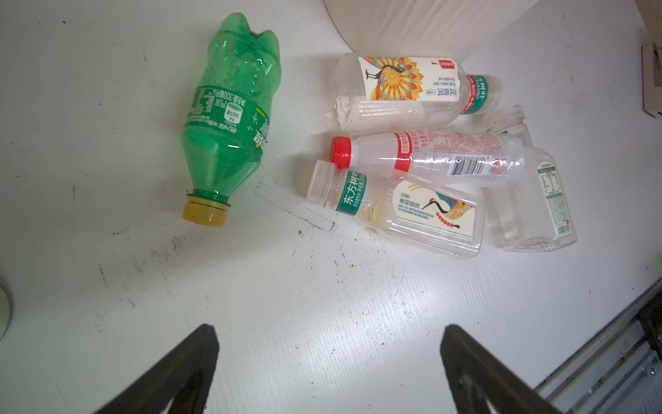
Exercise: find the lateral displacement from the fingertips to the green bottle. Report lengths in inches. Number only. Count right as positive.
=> -2.9
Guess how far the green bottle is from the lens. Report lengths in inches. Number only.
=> 6.6
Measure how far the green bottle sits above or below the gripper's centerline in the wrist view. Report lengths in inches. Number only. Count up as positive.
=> 2.4
